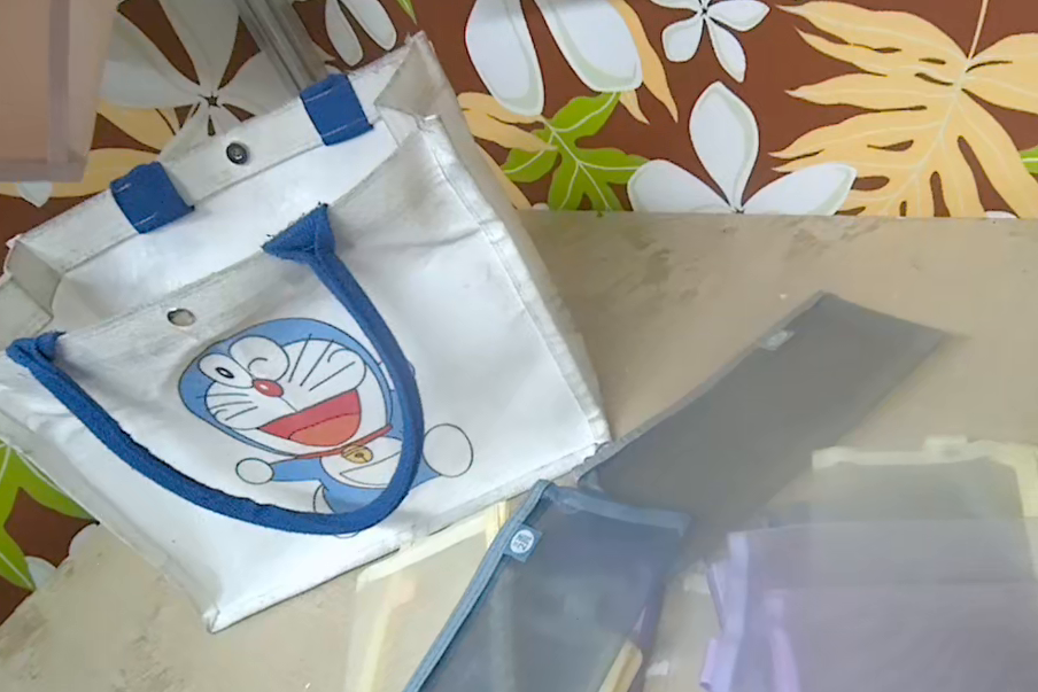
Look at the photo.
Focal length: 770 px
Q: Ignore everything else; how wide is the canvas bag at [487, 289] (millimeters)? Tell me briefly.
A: It measures about 313mm.
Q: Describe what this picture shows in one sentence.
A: A white bag with blue handles and a cartoon character printed on it lies near several translucent zip pouches, with a floral-patterned material behind.
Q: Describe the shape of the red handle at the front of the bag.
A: The front handle is blue, not red, and it hangs in a curved loop.
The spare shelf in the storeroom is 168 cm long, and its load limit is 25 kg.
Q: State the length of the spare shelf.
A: 168 cm
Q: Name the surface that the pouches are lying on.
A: A worn, tan-coloured flat surface
